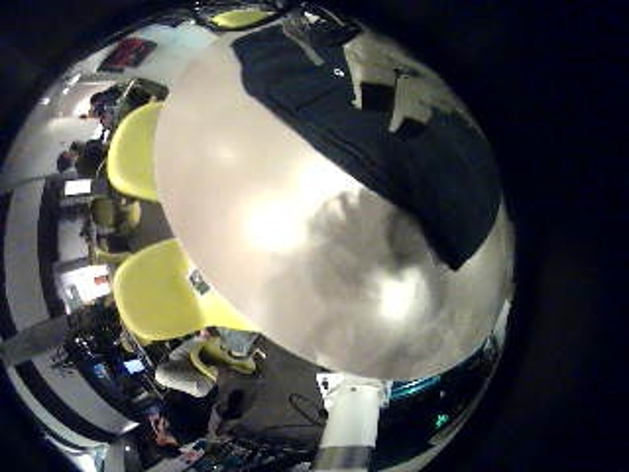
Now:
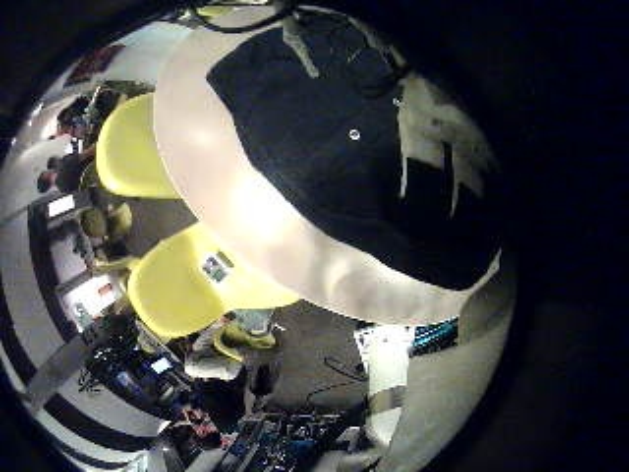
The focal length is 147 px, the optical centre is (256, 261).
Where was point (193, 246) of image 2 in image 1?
[183, 255]
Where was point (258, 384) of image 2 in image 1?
[229, 407]
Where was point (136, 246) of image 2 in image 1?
[137, 244]
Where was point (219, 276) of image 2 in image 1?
[203, 288]
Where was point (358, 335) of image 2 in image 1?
[322, 378]
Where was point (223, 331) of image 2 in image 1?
[202, 346]
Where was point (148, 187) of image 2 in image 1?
[145, 190]
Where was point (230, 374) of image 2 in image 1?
[201, 391]
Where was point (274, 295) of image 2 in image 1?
[252, 319]
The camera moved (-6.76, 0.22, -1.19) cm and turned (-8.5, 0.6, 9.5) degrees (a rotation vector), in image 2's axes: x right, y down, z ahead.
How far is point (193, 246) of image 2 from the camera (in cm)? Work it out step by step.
Match in image 1: (183, 255)
Lens distortion: small
Without the rotation = (183, 255) rotated by (8.5, -0.6, -9.5) degrees = (178, 245)
Shift in x = 178 − 193 = -15 px
Pixels from centre = 178 − 256 = -78 px
Depth = (focal length × move right − pixels from centre × move ahead) ÷ shift = (147 × (-6.76) − (-78) × (-1.19)) ÷ (-15) = (-993.72 − 92.82) ÷ (-15) = -1086.54 ÷ (-15) = 72.4 cm
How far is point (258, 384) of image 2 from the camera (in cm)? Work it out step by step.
Match in image 1: (229, 407)
Lens distortion: too large to triangulate
Depth ≈ 107.1 cm
